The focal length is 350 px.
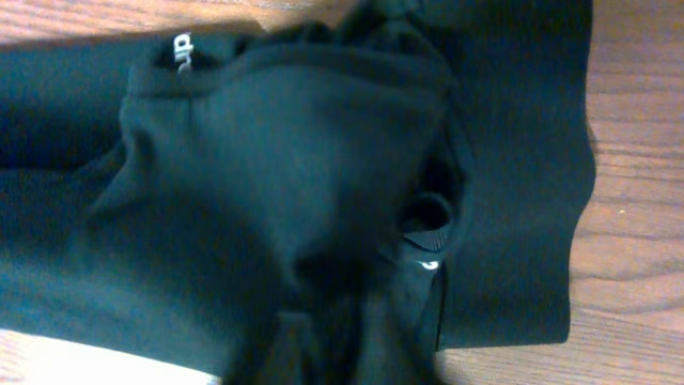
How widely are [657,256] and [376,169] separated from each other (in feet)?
0.50

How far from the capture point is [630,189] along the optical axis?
16.6 cm

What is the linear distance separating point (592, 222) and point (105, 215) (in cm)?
26.4

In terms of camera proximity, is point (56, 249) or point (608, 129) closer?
point (608, 129)

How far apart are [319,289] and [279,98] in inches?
3.40

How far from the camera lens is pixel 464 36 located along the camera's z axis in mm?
153

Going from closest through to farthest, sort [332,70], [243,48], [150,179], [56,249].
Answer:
[332,70], [243,48], [150,179], [56,249]

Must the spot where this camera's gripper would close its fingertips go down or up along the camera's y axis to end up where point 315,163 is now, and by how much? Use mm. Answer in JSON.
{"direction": "up", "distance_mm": 47}

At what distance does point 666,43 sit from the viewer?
145 mm

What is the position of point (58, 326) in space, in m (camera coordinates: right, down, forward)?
(-0.207, 0.100, 0.253)

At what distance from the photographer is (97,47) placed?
18.6 cm

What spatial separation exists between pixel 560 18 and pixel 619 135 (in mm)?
61

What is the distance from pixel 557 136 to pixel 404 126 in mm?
74

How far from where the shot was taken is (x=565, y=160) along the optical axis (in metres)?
0.16

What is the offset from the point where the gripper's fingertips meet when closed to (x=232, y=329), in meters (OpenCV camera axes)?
(-0.061, 0.045, 0.104)

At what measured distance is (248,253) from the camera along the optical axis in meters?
0.19

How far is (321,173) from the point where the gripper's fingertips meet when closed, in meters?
0.07

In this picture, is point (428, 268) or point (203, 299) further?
point (203, 299)

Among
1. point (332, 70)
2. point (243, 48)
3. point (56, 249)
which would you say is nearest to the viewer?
point (332, 70)

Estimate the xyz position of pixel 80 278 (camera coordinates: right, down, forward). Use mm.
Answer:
(-160, 54, 213)

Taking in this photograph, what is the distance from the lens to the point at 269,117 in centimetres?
15.4

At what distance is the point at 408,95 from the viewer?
0.15 m

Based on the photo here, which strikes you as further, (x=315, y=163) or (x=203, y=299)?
(x=203, y=299)

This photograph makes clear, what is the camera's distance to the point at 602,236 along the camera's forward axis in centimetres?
17.6

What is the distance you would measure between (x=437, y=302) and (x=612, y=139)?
11.5 centimetres

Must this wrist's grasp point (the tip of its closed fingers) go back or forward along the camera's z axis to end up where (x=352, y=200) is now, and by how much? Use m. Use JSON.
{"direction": "forward", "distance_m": 0.056}

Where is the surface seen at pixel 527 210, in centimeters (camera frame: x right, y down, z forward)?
(9.2, 0.9, 16.8)
